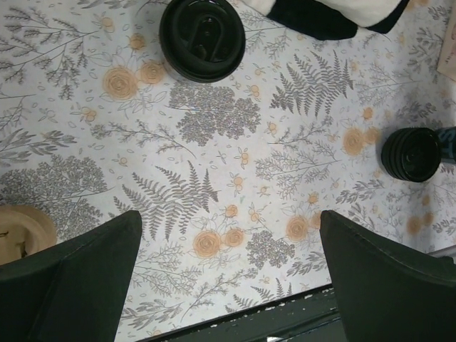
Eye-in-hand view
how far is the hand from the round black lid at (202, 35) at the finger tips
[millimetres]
216 mm
